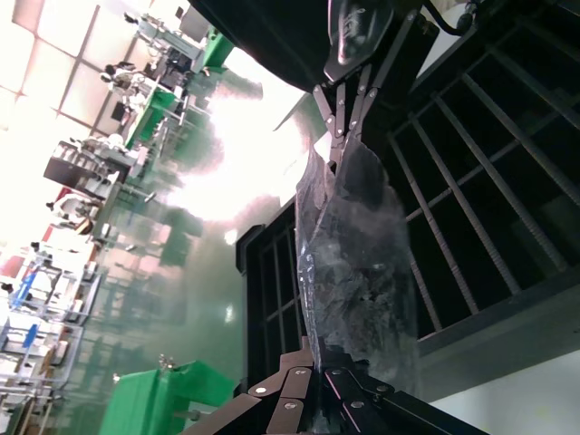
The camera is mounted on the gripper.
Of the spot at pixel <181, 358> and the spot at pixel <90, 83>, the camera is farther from the spot at pixel <90, 83>.
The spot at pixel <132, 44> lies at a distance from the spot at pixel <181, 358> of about 6.75 m.
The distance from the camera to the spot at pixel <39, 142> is 7.08 m.
